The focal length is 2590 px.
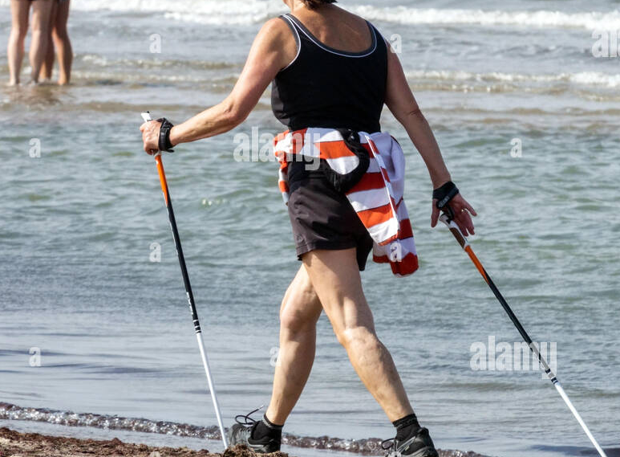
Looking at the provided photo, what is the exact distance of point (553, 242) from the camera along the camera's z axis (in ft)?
45.9

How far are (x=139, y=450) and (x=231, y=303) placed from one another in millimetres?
3626

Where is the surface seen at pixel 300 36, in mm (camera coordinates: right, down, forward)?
(-30, -600, 8101)

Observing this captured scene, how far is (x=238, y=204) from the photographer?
51.0 ft

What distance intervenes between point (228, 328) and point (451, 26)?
64.9ft

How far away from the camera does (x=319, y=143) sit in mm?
8131

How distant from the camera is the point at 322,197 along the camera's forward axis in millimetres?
8149

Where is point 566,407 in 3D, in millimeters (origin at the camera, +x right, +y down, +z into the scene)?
(1012, 705, 10245)

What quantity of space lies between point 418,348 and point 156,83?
528 inches

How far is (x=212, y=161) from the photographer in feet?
57.5

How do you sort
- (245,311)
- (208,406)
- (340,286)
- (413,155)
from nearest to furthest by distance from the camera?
(340,286)
(208,406)
(245,311)
(413,155)

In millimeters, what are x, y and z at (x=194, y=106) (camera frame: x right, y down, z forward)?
(-984, -1038, 22053)

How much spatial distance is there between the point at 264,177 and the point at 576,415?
8317 mm

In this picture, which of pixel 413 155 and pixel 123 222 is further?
pixel 413 155

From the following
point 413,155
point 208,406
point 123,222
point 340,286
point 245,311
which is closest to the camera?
point 340,286

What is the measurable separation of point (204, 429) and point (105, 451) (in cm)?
94

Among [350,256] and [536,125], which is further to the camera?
[536,125]

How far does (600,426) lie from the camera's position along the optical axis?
9817 millimetres

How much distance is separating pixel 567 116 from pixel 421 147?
495 inches

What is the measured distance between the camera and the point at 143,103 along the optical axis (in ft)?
73.6

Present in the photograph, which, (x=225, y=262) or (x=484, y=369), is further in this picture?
(x=225, y=262)

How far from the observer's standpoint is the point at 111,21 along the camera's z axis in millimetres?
32308

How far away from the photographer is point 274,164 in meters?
17.1
